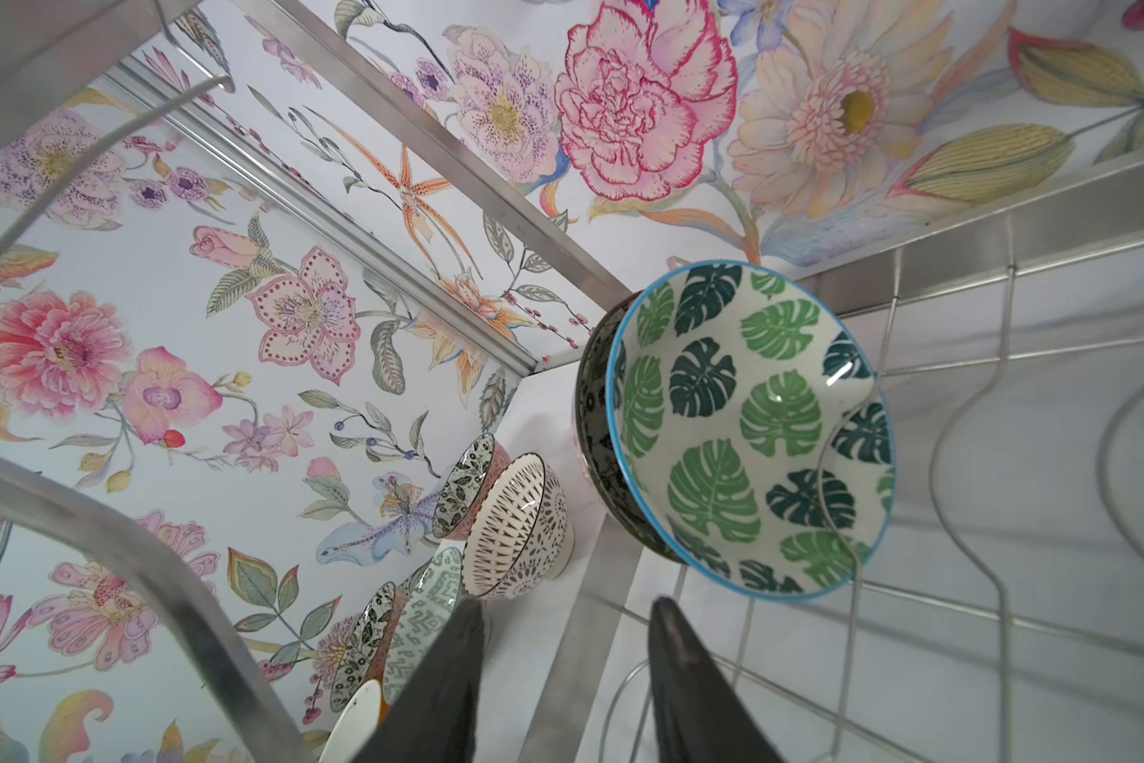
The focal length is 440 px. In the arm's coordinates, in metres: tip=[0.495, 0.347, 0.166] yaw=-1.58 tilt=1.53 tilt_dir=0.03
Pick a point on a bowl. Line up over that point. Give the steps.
Bowl: at (736, 379)
Spot straight below the gripper: below the picture
Offset right in the picture ≈ 0.044 m
Offset up in the picture ≈ 0.126 m
Picture right, in the arm's axes = (cos(yaw), sin(yaw)) = (cos(-1.58), sin(-1.58)) = (-0.009, -1.000)
Picture up, in the arm's axes = (-sin(yaw), cos(yaw)) = (1.000, -0.009)
Move = offset right × picture right + offset up × picture up = 0.044 × (-0.009, -1.000) + 0.126 × (1.000, -0.009) = (0.126, -0.045) m
Target = tip + move = (0.495, 0.347) + (0.126, -0.045) = (0.621, 0.302) m
Distance to move = √(0.126² + (-0.045)²) = 0.134 m
Lined up already (within 0.02 m)? 0.134 ≥ 0.02, so no
